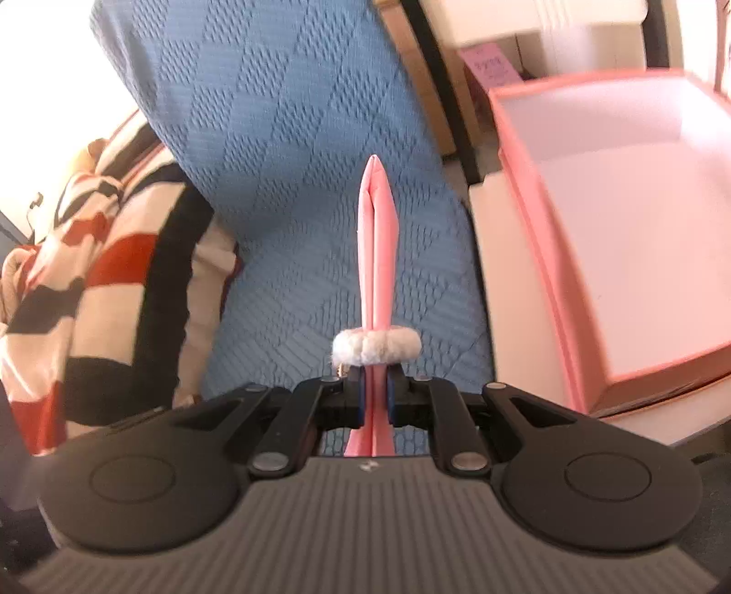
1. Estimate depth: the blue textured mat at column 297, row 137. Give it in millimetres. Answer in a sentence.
The blue textured mat at column 297, row 137 is at a depth of 384 mm.
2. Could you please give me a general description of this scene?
A black gripper is in the foreground, with a slim pink item wrapped by a fuzzy pale band between its fingers. Behind it is a blue quilted surface, with a black, cream and rust-red patterned fabric item on the left. On the right, an open pink box with a pale interior sits on a cream-coloured surface.
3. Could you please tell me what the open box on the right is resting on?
The open box is resting on a pale, cream-coloured surface.
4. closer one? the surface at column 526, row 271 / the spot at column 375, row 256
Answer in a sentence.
Of the surface at column 526, row 271 and the spot at column 375, row 256, the shallower in depth is the spot at column 375, row 256.
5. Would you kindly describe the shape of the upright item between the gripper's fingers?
Long and narrow, tapering at the top
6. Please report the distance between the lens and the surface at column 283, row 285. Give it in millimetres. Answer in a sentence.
In this image, the depth of the surface at column 283, row 285 is roughly 444 mm.
